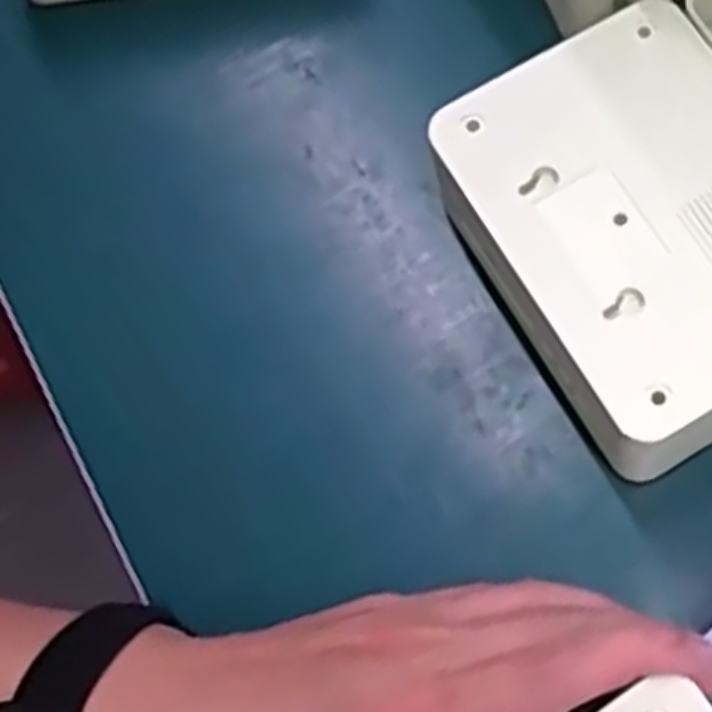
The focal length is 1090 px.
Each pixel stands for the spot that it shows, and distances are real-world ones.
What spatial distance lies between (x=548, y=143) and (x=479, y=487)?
12.3cm

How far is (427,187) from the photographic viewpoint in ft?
1.390

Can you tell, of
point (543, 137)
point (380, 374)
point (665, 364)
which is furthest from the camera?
point (380, 374)

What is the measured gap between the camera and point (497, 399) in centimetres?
39.5

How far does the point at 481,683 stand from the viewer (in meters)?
0.307

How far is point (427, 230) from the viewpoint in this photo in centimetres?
41.9

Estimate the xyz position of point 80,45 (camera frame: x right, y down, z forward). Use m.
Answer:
(-0.119, -0.137, 0.494)

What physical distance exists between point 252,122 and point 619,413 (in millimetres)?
206

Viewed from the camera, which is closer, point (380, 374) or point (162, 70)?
point (380, 374)

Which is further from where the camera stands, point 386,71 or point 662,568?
point 386,71

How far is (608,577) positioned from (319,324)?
0.143m

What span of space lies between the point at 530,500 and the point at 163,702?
5.37 inches

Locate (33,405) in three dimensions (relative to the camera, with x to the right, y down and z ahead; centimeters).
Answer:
(-31.7, 4.7, 115.3)

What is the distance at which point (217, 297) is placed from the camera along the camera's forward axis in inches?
17.34

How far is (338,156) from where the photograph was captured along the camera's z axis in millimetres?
441

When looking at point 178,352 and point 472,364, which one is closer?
point 472,364

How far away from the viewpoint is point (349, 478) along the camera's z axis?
1.323 feet

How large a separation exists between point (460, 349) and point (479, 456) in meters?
0.040

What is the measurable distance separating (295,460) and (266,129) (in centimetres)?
13.6

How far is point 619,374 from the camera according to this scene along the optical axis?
1.097 ft

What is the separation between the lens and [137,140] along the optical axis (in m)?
0.469

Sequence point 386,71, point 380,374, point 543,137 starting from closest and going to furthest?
point 543,137 < point 380,374 < point 386,71

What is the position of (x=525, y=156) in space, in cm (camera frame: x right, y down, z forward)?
(5.8, -6.8, 36.2)
